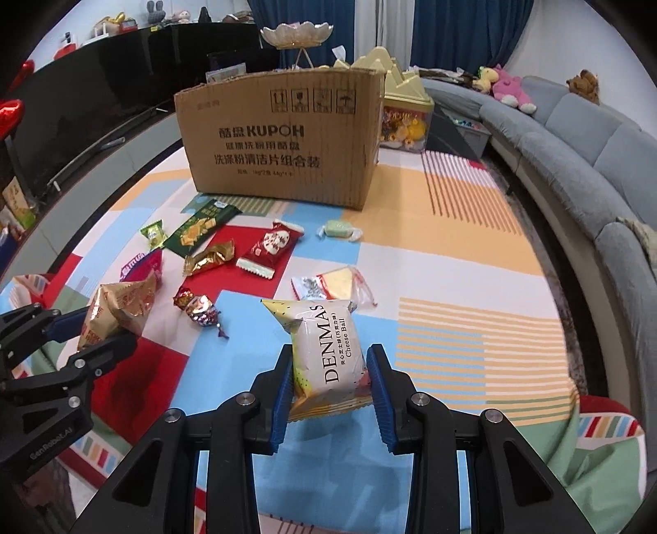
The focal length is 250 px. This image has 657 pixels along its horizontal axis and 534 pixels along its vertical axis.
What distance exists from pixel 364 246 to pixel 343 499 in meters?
0.210

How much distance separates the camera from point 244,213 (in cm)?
27.6

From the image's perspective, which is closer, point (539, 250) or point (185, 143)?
point (185, 143)

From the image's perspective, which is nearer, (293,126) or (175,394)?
(175,394)

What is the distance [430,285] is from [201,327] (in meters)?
0.196

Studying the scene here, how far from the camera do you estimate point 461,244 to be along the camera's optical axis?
0.799 ft

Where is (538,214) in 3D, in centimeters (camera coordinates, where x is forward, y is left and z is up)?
(97.0, -108.6, 36.0)

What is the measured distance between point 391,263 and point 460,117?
186.2 centimetres

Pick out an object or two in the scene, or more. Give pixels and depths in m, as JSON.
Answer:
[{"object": "yellow-lidded container", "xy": [405, 110], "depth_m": 0.336}, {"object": "table", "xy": [335, 231], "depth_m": 0.241}]

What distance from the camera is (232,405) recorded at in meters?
0.068

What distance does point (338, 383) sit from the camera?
0.313 ft

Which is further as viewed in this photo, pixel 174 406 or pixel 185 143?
pixel 185 143

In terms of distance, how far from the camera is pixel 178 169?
1.265 feet

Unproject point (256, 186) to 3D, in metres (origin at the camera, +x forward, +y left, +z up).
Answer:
(0.275, 0.090, 0.114)

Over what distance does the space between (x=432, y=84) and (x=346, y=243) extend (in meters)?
1.902

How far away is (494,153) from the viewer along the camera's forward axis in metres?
1.349

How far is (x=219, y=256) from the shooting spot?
21.7 centimetres

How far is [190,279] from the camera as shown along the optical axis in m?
0.215
